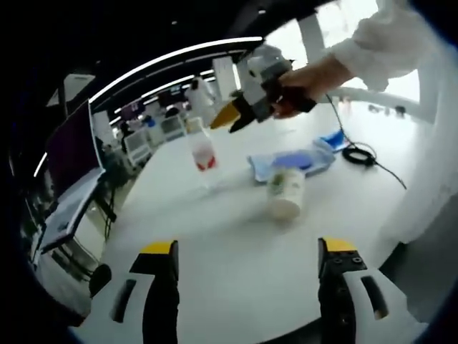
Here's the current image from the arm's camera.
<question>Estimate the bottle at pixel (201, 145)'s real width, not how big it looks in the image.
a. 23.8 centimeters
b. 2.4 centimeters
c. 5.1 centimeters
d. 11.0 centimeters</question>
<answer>c</answer>
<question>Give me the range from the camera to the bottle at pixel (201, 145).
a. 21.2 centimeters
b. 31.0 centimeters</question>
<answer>b</answer>
